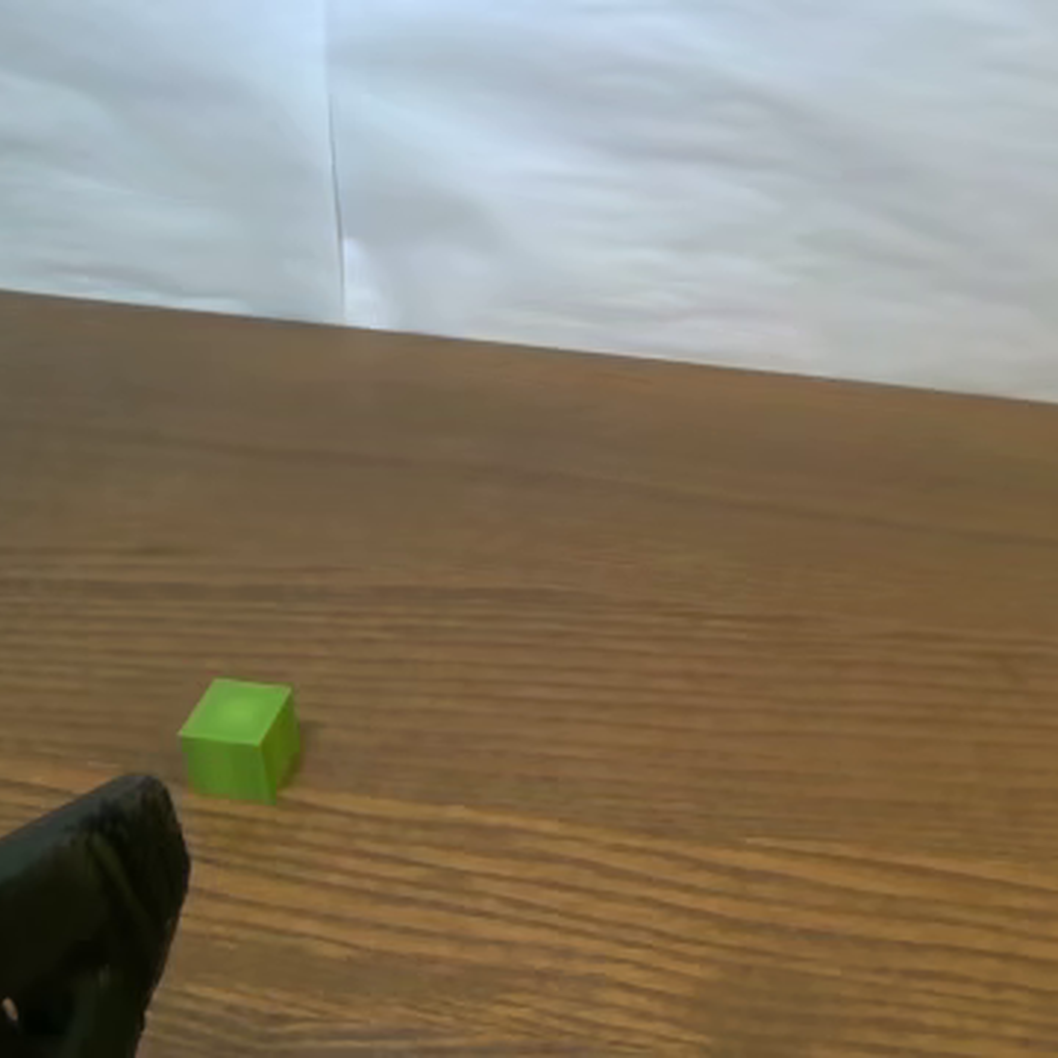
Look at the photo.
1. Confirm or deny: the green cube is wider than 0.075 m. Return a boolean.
False
